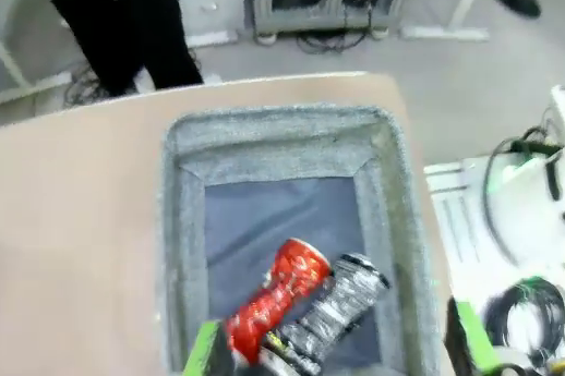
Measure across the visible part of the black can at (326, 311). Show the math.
Physical size ≈ 13.1 cm
Opposite edges: (276, 375), (368, 260)
Size in the image = √((368 - 276)² + (375 - 260)²) = 147 px
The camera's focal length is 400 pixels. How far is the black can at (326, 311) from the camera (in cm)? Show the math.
Distance = focal length · physical size / size in the image = 400 · 13.1 / 147 = 35.6 cm
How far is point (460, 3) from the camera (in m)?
1.52
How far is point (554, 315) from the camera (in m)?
0.54
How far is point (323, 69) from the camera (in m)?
1.56
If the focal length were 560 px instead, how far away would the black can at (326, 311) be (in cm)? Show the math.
Distance = focal length · physical size / size in the image = 560 · 13.1 / 147 = 49.9 cm
